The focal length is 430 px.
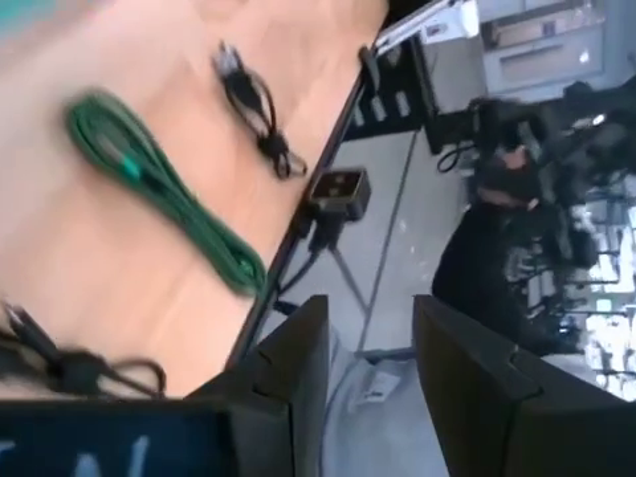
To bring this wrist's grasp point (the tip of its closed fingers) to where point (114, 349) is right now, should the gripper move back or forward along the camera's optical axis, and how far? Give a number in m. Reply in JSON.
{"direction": "forward", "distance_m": 0.118}

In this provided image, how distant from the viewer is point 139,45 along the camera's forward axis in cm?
25.1

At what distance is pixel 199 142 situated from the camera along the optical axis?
28.8cm

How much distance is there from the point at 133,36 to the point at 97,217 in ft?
0.352

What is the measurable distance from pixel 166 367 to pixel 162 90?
6.54 inches

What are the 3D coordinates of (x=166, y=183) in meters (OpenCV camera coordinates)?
(-0.086, -0.031, 0.248)

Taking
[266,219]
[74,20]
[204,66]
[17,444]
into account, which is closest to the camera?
[17,444]

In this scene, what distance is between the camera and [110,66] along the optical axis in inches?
9.22

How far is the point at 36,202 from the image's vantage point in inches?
7.76

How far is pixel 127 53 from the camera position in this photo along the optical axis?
244mm

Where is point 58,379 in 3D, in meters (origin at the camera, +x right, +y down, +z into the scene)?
(-0.116, 0.063, 0.194)

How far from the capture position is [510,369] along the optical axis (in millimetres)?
66

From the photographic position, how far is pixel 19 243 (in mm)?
190

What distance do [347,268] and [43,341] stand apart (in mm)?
2172

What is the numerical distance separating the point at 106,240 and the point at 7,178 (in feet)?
0.173

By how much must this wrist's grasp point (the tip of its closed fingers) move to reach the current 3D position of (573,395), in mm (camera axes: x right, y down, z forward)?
(21, 2, -52)

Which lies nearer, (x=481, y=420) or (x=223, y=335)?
(x=481, y=420)

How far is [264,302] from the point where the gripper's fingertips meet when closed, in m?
0.233

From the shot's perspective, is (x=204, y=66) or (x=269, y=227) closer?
(x=204, y=66)

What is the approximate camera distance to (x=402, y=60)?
72.3 centimetres

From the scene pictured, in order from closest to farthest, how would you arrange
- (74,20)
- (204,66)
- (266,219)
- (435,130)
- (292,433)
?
1. (292,433)
2. (74,20)
3. (204,66)
4. (266,219)
5. (435,130)

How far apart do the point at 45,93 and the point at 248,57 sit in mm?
168

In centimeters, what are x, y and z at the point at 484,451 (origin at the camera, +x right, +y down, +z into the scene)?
(2.7, 3.4, 6.8)

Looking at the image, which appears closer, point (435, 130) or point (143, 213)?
point (143, 213)

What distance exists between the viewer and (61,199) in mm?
207

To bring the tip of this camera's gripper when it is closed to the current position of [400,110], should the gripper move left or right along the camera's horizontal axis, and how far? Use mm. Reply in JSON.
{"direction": "right", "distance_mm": 139}

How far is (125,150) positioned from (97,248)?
0.053 meters
